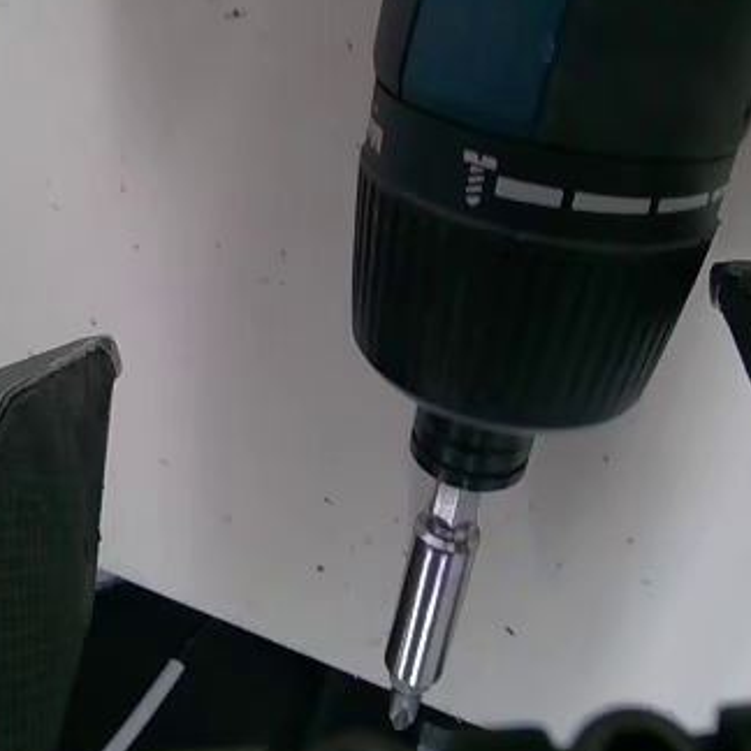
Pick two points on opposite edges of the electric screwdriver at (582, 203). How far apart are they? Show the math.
True size ~ 3.7 cm
Edges: (365, 143), (711, 239)
Apparent size = sqrt((711 - 365)**2 + (239 - 143)**2) = 359 px
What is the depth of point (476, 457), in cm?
10.8
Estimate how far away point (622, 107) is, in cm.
8.3
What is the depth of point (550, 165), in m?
0.086
